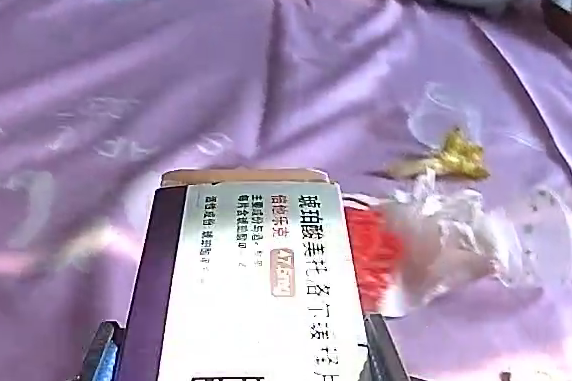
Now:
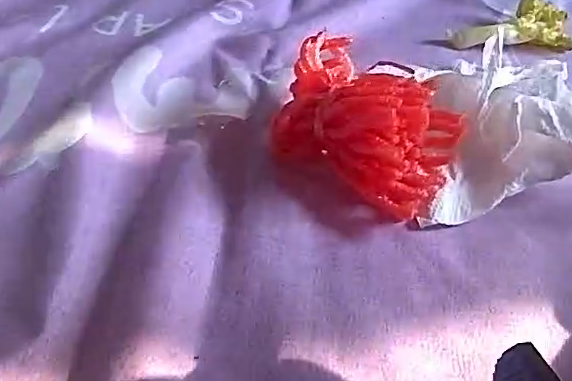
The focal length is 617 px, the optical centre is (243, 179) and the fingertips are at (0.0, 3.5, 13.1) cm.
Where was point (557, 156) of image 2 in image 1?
[472, 266]
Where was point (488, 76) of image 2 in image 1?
[420, 205]
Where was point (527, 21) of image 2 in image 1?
[450, 155]
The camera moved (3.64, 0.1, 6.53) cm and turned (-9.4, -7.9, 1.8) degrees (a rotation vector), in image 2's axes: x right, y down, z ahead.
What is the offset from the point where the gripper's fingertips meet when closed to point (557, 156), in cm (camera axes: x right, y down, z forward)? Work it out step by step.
In image 1: (472, 266)
Lens distortion: too large to triangulate
Depth by eye ≈ 20.7 cm
Right of the camera ≈ 11.6 cm
Down from the camera ≈ -0.8 cm
From the fingertips = (right, down, depth) - fingertips = (11.6, -0.8, 20.7) - (0.0, 3.5, 13.1) = (11.6, -4.3, 7.6) cm
Between the fingers? no
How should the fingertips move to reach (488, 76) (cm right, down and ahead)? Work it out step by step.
In image 1: (420, 205)
Lens distortion: too large to triangulate
Depth by eye ≈ 22.0 cm
Right of the camera ≈ 9.3 cm
Down from the camera ≈ -3.9 cm
From the fingertips = (right, down, depth) - fingertips = (9.3, -3.9, 22.0) - (0.0, 3.5, 13.1) = (9.3, -7.4, 8.9) cm
Between the fingers? no
